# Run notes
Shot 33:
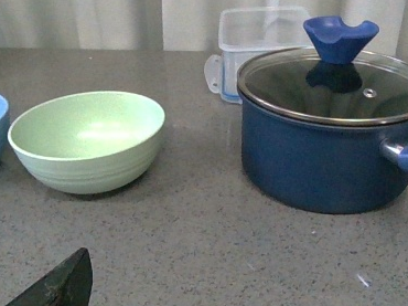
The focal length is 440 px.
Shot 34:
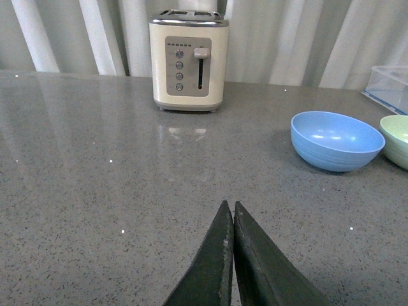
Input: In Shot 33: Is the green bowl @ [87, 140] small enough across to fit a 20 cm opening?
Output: yes
